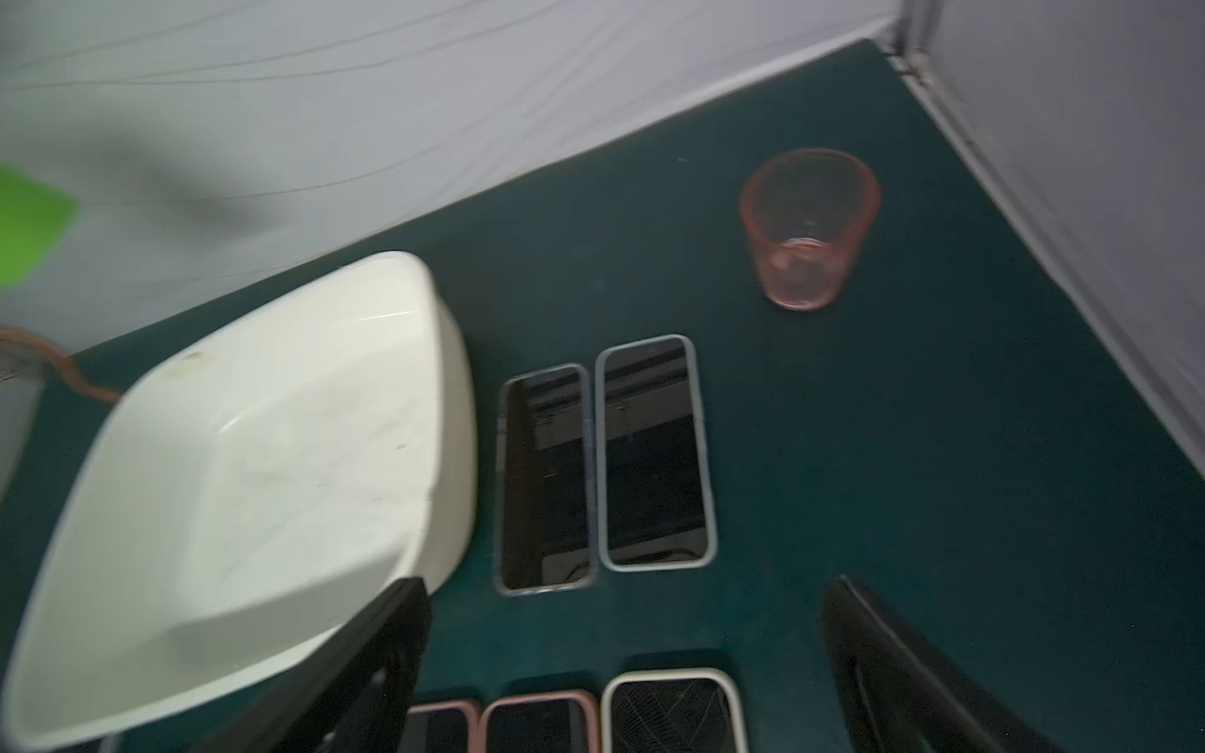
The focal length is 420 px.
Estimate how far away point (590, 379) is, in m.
0.335
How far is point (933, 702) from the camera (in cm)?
6.5
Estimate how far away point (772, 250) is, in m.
0.261
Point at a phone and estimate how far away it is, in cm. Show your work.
Location: (654, 484)
Edges: (643, 340), (660, 569)
Apparent size = √((660 − 643)² + (569 − 340)²) = 230 px
Actual size ≈ 15.3 cm
Distance from the camera = focal length × actual size ÷ apparent size = 420 × 15.3 ÷ 230 = 27.9 cm
